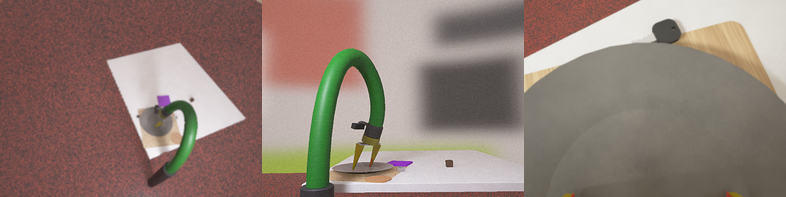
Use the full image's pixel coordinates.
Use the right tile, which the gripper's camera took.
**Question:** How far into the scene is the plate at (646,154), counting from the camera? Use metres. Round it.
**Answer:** ~0.16 m

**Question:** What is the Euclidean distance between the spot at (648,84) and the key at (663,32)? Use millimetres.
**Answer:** ~54 mm

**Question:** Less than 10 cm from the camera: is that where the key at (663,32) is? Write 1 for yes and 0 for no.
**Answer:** 0

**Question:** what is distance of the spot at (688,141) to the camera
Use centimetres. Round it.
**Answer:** ~16 cm

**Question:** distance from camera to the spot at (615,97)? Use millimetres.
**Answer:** ~167 mm

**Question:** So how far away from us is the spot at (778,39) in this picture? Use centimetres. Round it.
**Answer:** ~20 cm

